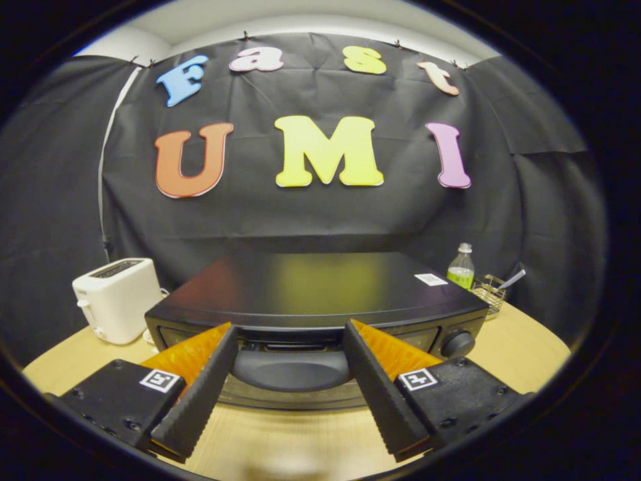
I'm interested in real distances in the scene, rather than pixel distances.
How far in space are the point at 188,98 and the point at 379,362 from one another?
3.347 ft

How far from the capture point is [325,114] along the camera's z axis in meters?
0.621

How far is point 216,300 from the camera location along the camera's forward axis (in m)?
0.178

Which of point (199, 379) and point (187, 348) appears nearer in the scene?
point (199, 379)

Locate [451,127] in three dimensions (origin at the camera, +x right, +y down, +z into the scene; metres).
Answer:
(0.552, -0.514, 0.620)

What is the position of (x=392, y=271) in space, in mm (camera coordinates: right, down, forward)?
(96, 46, 271)

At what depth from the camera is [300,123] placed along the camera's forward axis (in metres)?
0.617

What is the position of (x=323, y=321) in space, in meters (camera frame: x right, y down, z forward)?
(0.004, 0.071, 0.156)

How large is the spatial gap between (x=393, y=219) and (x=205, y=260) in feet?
2.027

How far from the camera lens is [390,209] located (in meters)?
0.657

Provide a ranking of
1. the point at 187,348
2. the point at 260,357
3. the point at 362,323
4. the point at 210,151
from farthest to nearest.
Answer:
the point at 210,151, the point at 362,323, the point at 260,357, the point at 187,348

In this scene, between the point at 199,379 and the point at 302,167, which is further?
the point at 302,167

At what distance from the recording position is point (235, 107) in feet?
1.910

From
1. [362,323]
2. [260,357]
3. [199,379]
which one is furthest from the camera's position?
[362,323]

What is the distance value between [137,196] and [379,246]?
859 millimetres

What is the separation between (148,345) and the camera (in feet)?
0.875

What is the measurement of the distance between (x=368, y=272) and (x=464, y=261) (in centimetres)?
24.2

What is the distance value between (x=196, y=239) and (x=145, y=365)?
63.0 centimetres

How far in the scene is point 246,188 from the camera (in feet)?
2.022

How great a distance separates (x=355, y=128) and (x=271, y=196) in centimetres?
39.5

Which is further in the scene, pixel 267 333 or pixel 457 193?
pixel 457 193

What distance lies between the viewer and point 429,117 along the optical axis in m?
0.626

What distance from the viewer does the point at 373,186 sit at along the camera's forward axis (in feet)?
2.143
